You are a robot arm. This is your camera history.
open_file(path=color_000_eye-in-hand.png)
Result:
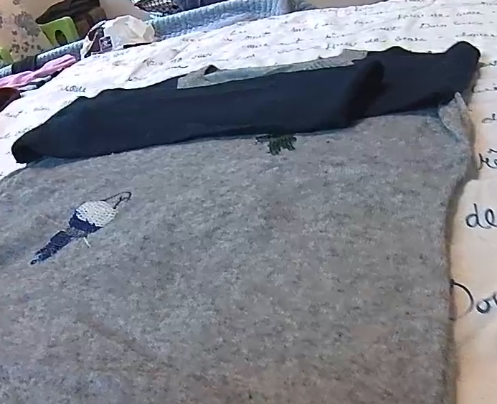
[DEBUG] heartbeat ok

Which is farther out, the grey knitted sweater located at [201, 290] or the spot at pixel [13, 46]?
the spot at pixel [13, 46]
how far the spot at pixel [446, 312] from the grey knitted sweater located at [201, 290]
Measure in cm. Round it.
12 cm
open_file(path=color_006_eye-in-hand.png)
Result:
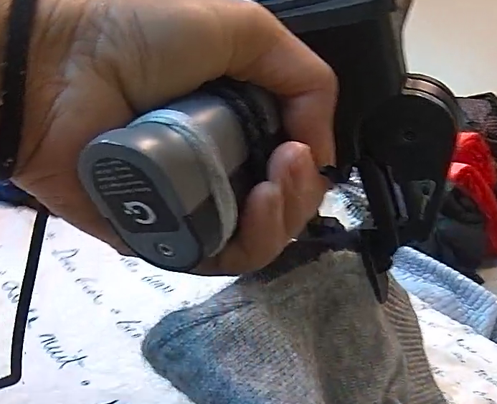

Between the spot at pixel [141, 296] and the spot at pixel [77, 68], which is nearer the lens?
the spot at pixel [77, 68]
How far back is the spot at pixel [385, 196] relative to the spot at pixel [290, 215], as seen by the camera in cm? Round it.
8 cm
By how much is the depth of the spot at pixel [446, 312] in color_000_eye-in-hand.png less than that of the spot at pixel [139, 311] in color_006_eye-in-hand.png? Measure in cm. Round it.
20 cm
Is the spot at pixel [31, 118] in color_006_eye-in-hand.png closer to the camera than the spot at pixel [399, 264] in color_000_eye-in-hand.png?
yes
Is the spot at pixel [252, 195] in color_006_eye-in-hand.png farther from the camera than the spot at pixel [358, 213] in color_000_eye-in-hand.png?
no
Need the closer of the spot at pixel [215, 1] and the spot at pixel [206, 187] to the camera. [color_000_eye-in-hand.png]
the spot at pixel [206, 187]
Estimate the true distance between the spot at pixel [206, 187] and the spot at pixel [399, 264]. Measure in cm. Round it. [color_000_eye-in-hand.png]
16 cm
